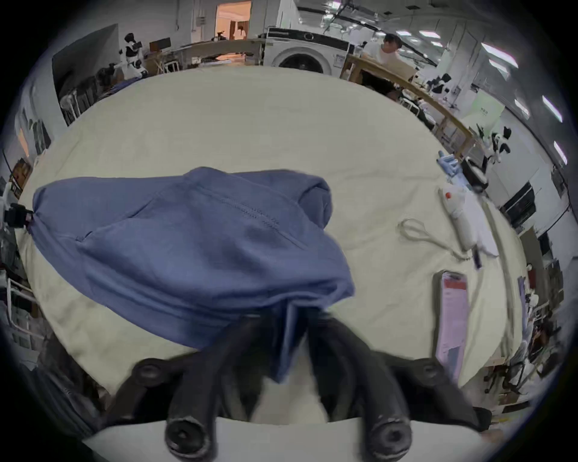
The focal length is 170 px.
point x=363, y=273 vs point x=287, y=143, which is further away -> point x=287, y=143
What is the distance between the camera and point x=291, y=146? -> 21.0 centimetres
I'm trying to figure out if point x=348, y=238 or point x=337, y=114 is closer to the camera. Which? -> point x=348, y=238
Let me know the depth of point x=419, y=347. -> 11.3 centimetres
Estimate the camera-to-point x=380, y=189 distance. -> 20.1 centimetres
